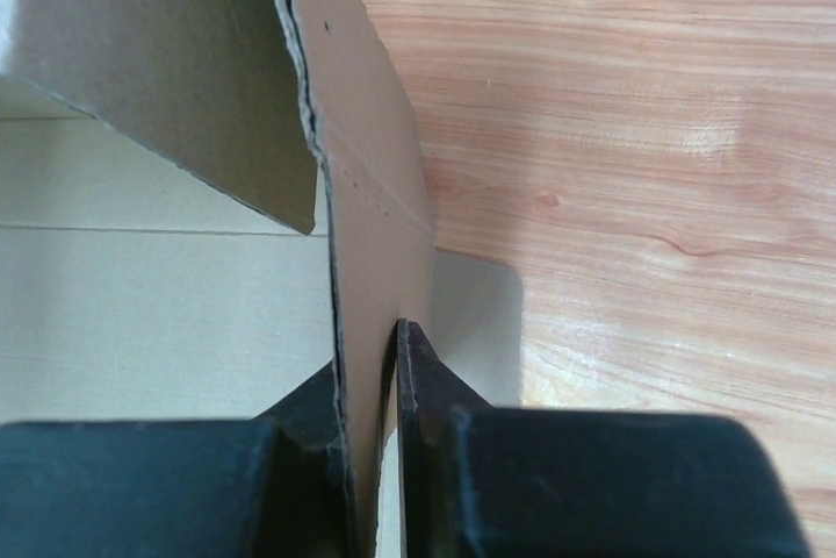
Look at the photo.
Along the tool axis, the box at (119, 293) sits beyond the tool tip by 7.8 centimeters.
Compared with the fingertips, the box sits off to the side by 13.5 centimeters left.
